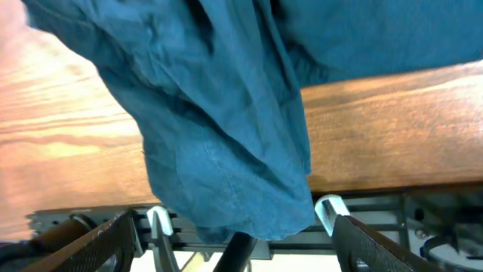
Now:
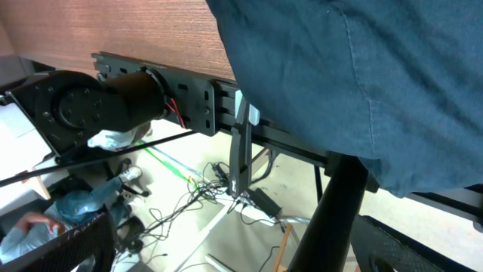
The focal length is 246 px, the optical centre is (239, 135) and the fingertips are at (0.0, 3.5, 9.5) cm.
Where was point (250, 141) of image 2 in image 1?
[171, 250]
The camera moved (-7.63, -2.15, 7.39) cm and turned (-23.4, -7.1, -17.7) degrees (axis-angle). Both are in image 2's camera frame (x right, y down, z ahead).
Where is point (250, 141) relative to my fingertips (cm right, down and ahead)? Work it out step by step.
Match in image 1: (171, 250)
Lens distortion: small
Corrected for the turn = (171, 250) rotated by (23.4, 7.1, 17.7) degrees = (193, 124)
Parallax in x = 193 - 250 = -57 px
Pixels from centre = 193 - 239 = -46 px
Depth = (focal length * move right - pixels from centre * move ahead) / parallax = (246 * (-7.63) - (-46) * 7.39) / (-57) = (-1876.98 - (-339.94)) / (-57) = -1537.04 / (-57) = 27.0 cm
Right of the camera = (x - centre x) * depth / focal length = (250 - 239) * 27.0 / 246 = 1.2 cm
Down from the camera = (y - centre y) * depth / focal length = (141 - 135) * 27.0 / 246 = 0.7 cm
From the fingertips = (right, down, depth) - fingertips = (1.2, 0.7, 27.0) - (0.0, 3.5, 9.5) = (1.2, -2.8, 17.5) cm
Between the fingers? no
